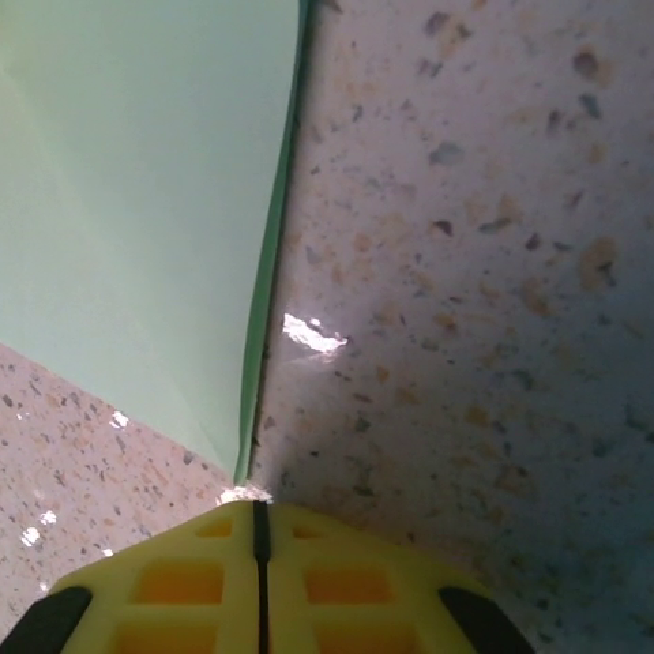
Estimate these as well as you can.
**Question:** lateral offset of the green sheet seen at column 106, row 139 from the end effector's fingertips.
**Answer:** 1.0 inches to the left

**Question:** How far forward until the jaws are level with the green sheet?
**Answer:** 1.0 inches

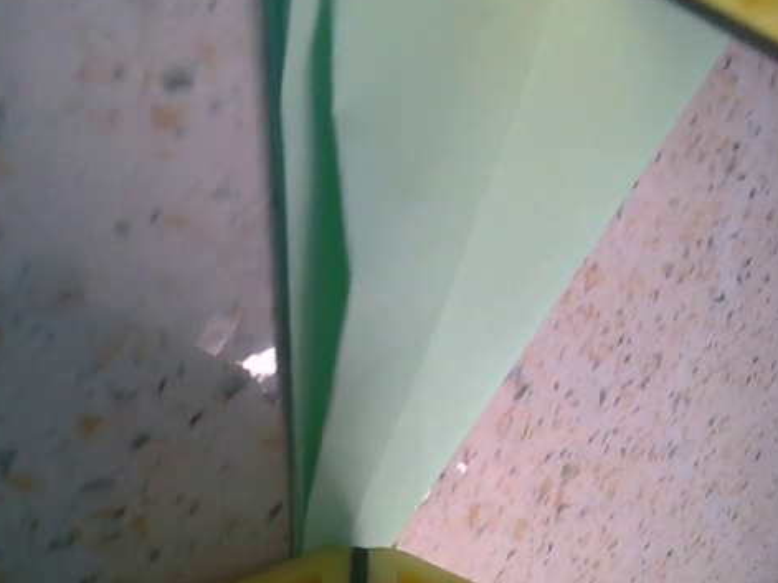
**Question:** lateral offset of the mint-green paper sheet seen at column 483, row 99 from the end effector's fingertips.
**Answer:** 0.6 inches to the right

**Question:** How far forward until the jaws are level with the mint-green paper sheet?
**Answer:** 0.7 inches

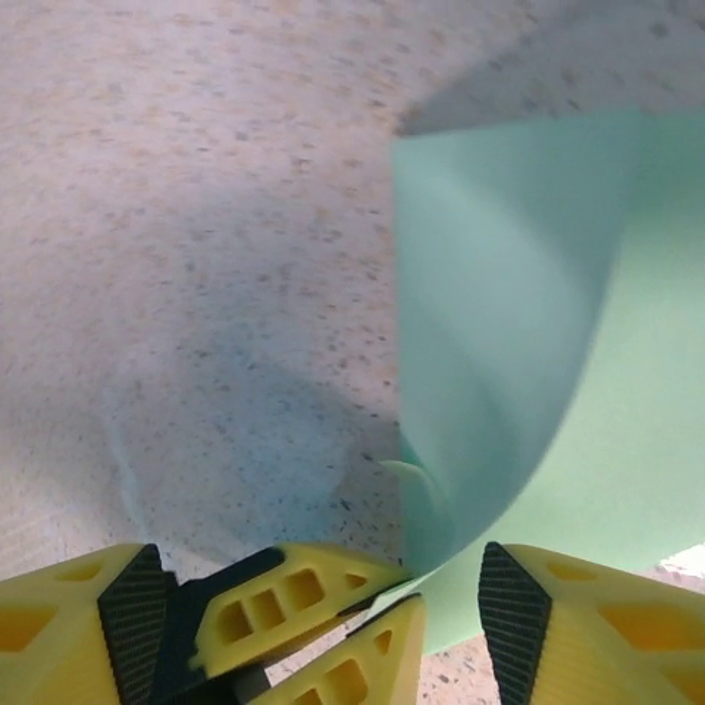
**Question:** lateral offset of the mint-green paper sheet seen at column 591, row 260 from the end effector's fingertips.
**Answer:** 2.5 inches to the right

**Question:** How far forward until the jaws are level with the mint-green paper sheet?
**Answer:** 2.5 inches

